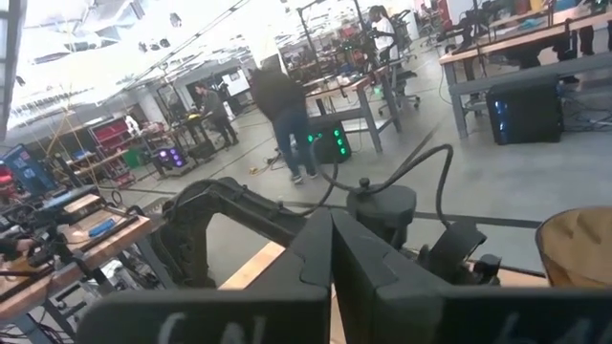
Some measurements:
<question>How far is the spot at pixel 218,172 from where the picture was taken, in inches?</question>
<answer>207.4 in</answer>
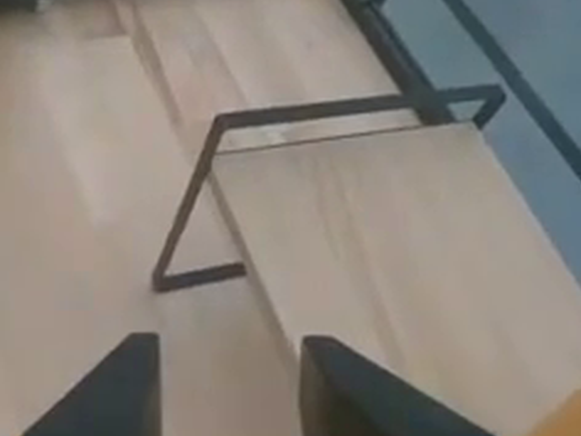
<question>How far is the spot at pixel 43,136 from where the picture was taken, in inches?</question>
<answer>23.9 in</answer>
